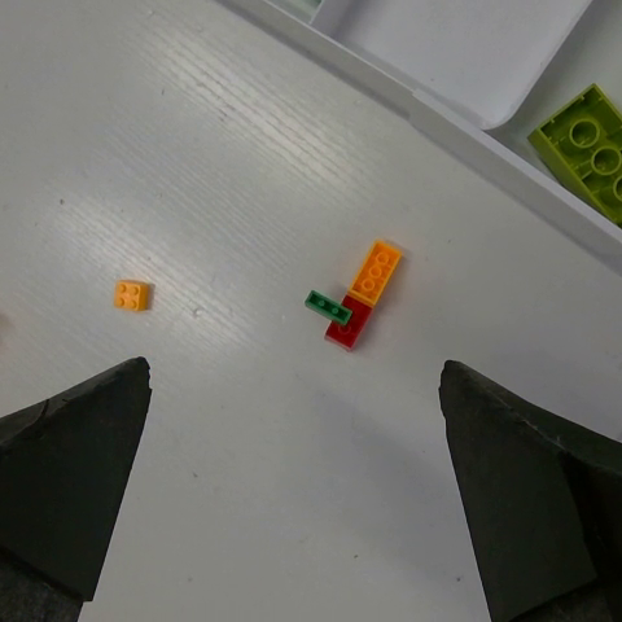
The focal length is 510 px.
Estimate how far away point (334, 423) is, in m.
0.291
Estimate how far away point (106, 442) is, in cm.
12.0
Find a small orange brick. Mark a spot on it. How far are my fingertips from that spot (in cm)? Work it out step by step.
Where the fingertips would meet: pixel (292, 371), depth ≈ 14.9 cm
Small orange brick: pixel (132, 292), depth ≈ 29.5 cm
Forward = object depth - fingertip depth = 29.5 - 14.9 = 14.6 cm
Right of the fingertips ≈ -9.8 cm
Down from the fingertips ≈ -2.8 cm
Distance = sqrt(forward^2 + right^2 + down^2) = sqrt(14.6^2 + (-9.8)^2 + (-2.8)^2) = 17.8 cm
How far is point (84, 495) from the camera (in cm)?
10.9
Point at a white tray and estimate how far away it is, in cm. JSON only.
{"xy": [458, 65], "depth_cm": 25.9}
